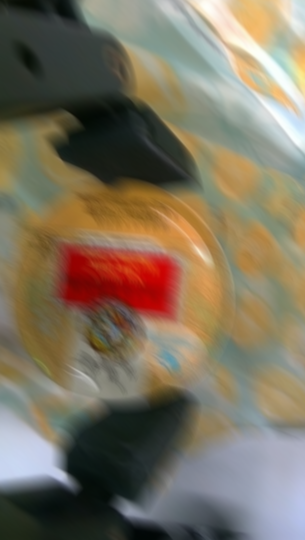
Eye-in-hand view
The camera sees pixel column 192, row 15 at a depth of 21 cm.
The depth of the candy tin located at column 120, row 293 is 8 cm.
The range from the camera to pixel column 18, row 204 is 18 cm.
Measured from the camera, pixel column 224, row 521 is 27 cm away.
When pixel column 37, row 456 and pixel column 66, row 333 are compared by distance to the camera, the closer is pixel column 66, row 333.
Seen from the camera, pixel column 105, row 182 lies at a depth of 8 cm.
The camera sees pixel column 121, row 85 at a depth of 7 cm.
